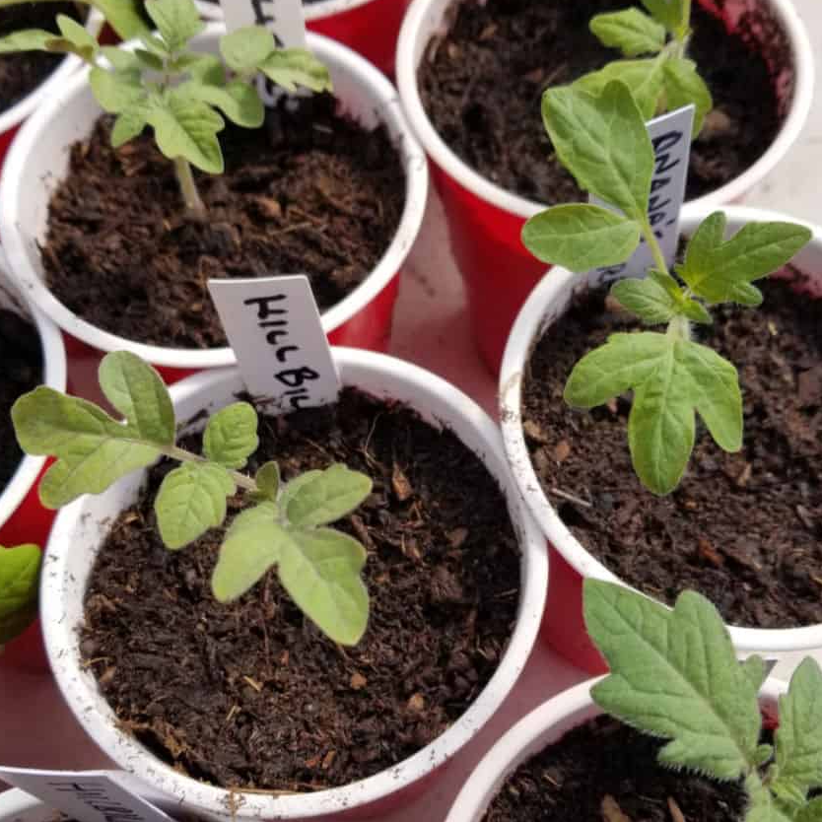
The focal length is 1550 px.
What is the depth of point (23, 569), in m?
0.302
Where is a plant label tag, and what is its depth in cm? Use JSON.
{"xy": [90, 797], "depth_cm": 27.9}
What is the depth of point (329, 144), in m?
0.364
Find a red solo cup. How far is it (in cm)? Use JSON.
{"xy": [79, 123], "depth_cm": 35.6}
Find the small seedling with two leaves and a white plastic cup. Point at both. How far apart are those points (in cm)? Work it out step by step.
Small seedling with two leaves: at (653, 297), depth ~ 27.4 cm
White plastic cup: at (105, 506), depth ~ 31.3 cm
Offset in the image plane ~ 11.1 cm
Depth offset = 31.3 - 27.4 = 3.9 cm
Distance = sqrt(offset in the image plane**2 + depth offset**2) = sqrt(11.1**2 + 3.9**2) = 11.8 cm
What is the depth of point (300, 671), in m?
0.305
